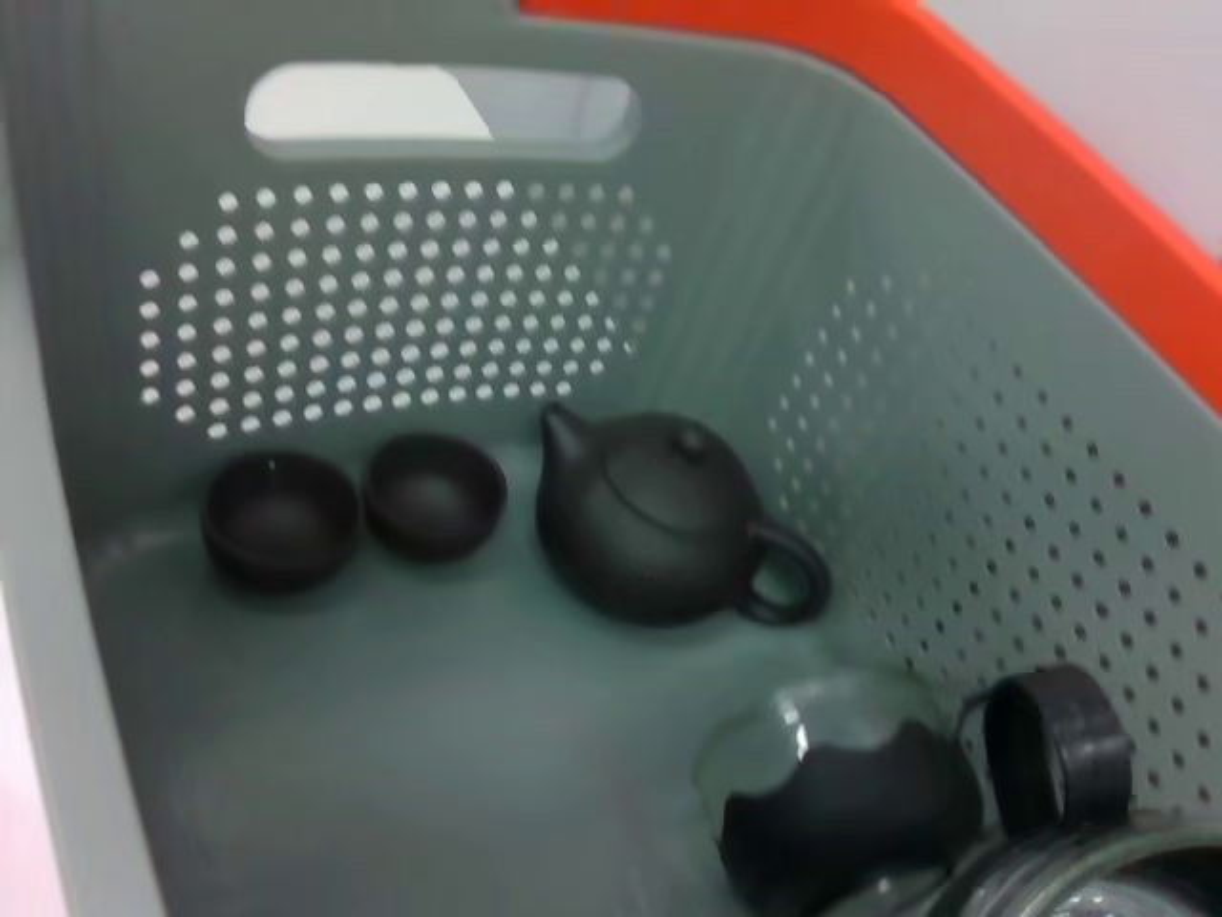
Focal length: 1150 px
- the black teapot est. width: 8.7cm
